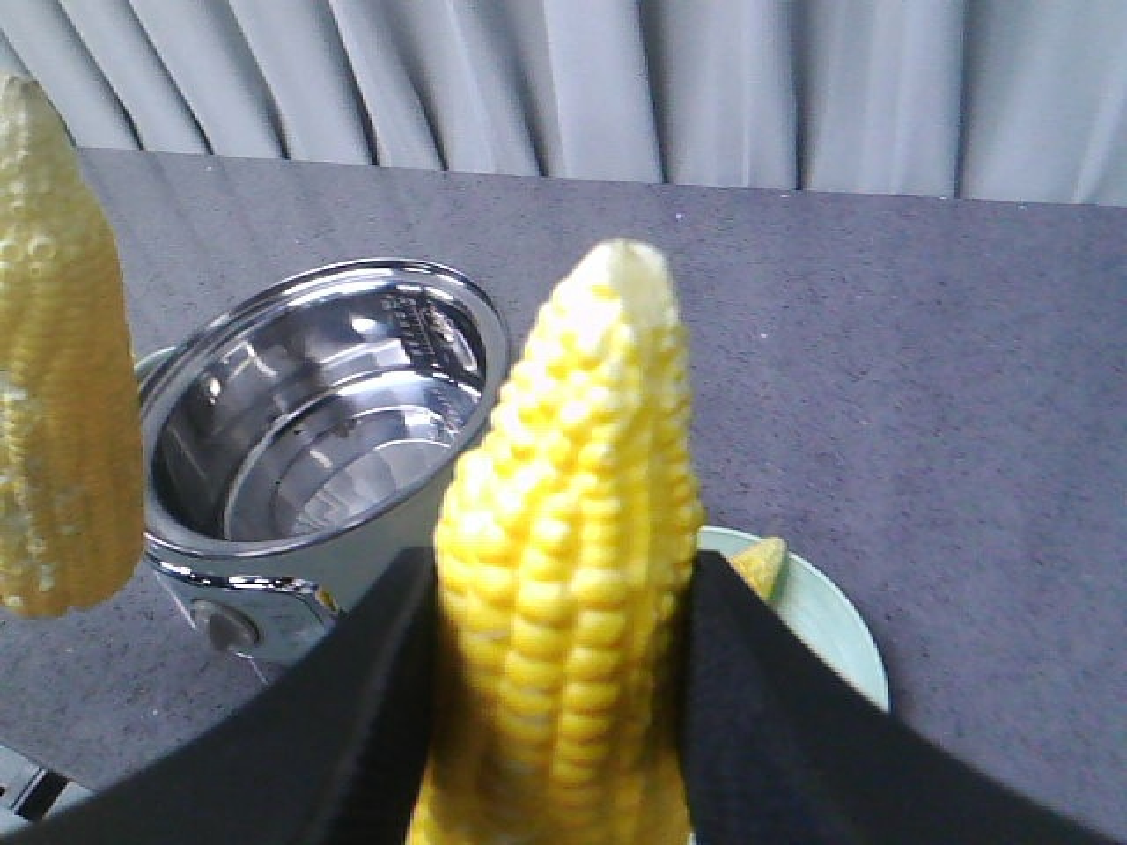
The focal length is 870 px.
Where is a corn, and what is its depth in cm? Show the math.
Pixel: (566, 536)
Edge pixels: (435, 538), (695, 550)
Apparent size = √((695 − 435)² + (550 − 538)²) = 260 px
Physical size ≈ 3.2 cm
Depth = focal length × physical size ÷ apparent size = 870 × 3.2 ÷ 260 = 10.7 cm
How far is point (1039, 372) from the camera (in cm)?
55.6
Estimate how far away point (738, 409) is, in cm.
58.6
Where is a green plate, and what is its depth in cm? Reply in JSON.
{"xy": [812, 606], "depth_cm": 47.7}
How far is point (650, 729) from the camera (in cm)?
10.7
